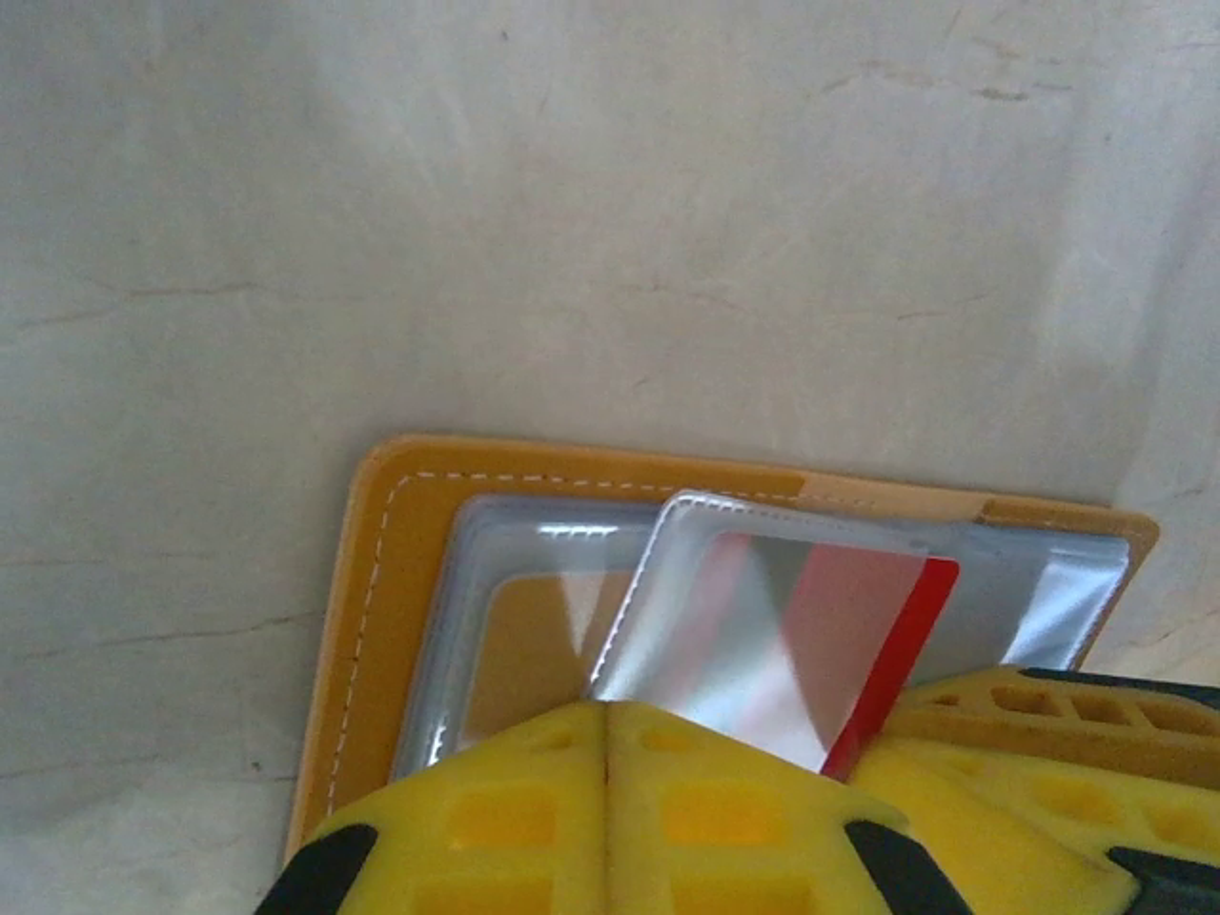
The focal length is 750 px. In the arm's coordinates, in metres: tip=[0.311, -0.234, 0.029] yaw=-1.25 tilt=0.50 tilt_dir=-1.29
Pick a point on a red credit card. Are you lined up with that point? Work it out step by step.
Red credit card: at (914, 639)
Spot straight below the gripper: (567, 688)
Error right in the image: about 0.059 m
Error up in the image: about -0.009 m (measured in the arm's xy plane; from this camera angle, the point appears above the landing spot)
Image right, in the arm's axes = (cos(yaw), sin(yaw)) = (cos(-1.25), sin(-1.25)) = (0.315, -0.949)
Image up, in the arm's axes = (-sin(yaw), cos(yaw)) = (0.949, 0.315)
Move = error right * image right + error up * image up = 0.059 * (0.315, -0.949) + (-0.009) * (0.949, 0.315) = (0.010, -0.059) m
Goal = tip + move = (0.311, -0.234) + (0.010, -0.059) = (0.321, -0.293) m
Distance to move = sqrt(0.010^2 + (-0.059)^2) = 0.060 m
Lined up (within 0.02 m)? 0.060 >= 0.02, so no
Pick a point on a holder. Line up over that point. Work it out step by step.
Holder: at (372, 610)
Spot straight below the gripper: (567, 688)
Error right in the image: about -0.024 m
Error up in the image: about 0.024 m
Image right, in the arm's axes = (cos(yaw), sin(yaw)) = (cos(-1.25), sin(-1.25)) = (0.315, -0.949)
Image up, in the arm's axes = (-sin(yaw), cos(yaw)) = (0.949, 0.315)
Move = error right * image right + error up * image up = -0.024 * (0.315, -0.949) + 0.024 * (0.949, 0.315) = (0.015, 0.030) m
Goal = tip + move = (0.311, -0.234) + (0.015, 0.030) = (0.326, -0.204) m
Distance to move = sqrt(0.015^2 + 0.030^2) = 0.034 m
Lined up before moving (within 0.02 m)? 0.034 >= 0.02, so no
